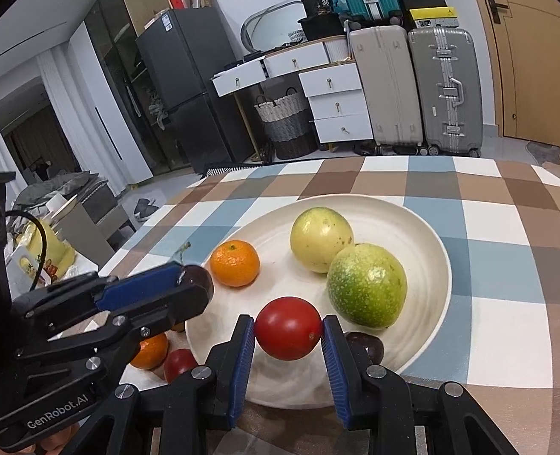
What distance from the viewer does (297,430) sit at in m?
0.12

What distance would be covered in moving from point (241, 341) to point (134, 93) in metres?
3.17

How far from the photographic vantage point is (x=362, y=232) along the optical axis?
241mm

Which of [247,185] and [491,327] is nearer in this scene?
[491,327]

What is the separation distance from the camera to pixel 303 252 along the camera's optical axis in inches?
8.16

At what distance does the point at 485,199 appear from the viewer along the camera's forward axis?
0.23m

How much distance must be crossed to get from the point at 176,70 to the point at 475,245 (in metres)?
2.34

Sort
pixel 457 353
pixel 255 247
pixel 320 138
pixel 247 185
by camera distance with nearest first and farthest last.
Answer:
pixel 457 353, pixel 255 247, pixel 247 185, pixel 320 138

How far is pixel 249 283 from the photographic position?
23.9 centimetres

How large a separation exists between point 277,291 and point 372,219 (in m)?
0.11

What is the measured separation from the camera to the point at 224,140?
2052 millimetres

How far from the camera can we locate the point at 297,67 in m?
1.47

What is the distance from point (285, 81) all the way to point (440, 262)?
6.573 feet

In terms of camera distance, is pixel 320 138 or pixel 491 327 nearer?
pixel 491 327

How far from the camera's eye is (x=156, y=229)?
1.452 feet

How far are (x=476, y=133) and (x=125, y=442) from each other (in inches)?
66.80

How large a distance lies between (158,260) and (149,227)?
0.16 m

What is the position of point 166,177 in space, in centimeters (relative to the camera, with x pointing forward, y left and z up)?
(294.4, 137.5, 64.3)

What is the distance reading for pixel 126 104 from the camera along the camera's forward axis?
246.6cm

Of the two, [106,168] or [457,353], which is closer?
[457,353]

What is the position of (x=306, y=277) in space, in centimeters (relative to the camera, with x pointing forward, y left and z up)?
(22.3, -2.3, -4.4)

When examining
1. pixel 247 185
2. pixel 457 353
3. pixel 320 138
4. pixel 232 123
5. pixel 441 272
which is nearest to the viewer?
pixel 457 353

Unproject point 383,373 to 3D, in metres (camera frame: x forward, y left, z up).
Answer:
(0.070, -0.033, -0.046)
